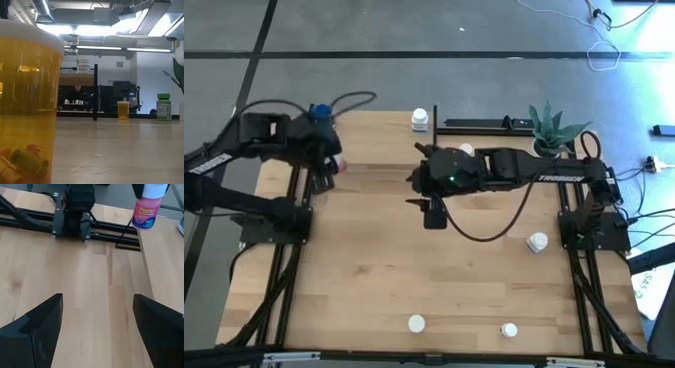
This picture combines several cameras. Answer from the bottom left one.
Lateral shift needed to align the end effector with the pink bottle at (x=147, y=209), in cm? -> Just about 9.4 cm to the right.
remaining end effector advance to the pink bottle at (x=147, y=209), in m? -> Close to 0.185 m.
